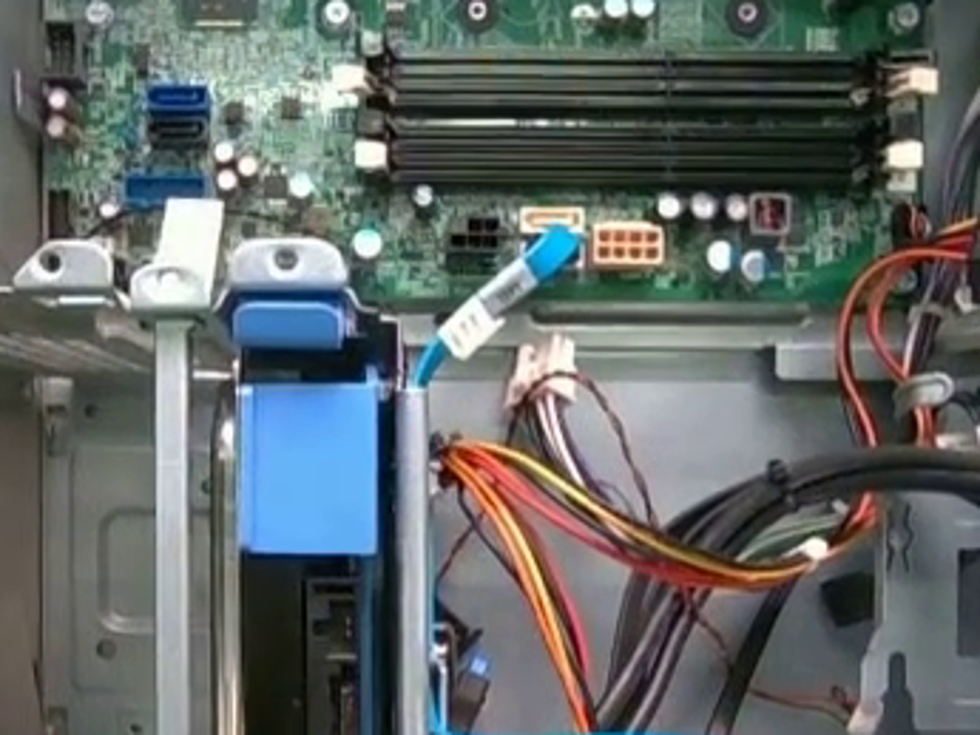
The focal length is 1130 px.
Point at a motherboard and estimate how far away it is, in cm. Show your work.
Position in the image: (427, 21)
Opposite edges: (49, 43), (921, 43)
Size in the image = 921 - 49 = 872 px
Real size ≈ 24.1 cm
Distance from the camera = focal length * real size / size in the image = 1130 * 24.1 / 872 = 31.2 cm
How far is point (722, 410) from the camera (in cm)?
32.5
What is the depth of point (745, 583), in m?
0.261
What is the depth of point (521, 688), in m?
0.328
